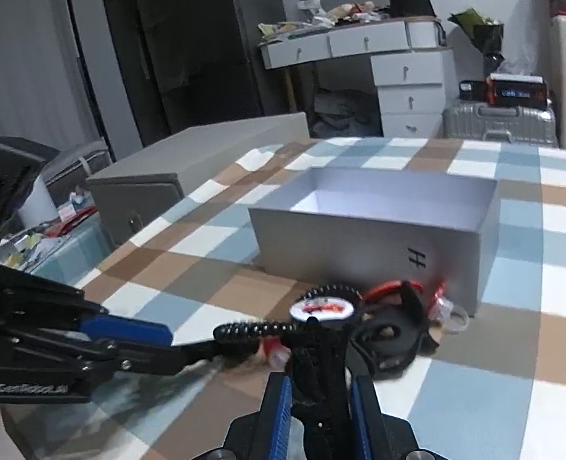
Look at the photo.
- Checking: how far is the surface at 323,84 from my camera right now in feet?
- 7.6 feet
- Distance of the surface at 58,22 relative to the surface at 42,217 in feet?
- 8.9 feet
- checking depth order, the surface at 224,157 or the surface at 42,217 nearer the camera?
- the surface at 224,157
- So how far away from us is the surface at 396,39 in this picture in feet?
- 5.1 feet
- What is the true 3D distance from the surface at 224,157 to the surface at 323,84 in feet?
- 6.2 feet
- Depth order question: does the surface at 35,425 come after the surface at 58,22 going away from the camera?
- no
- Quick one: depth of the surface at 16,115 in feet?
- 8.7 feet
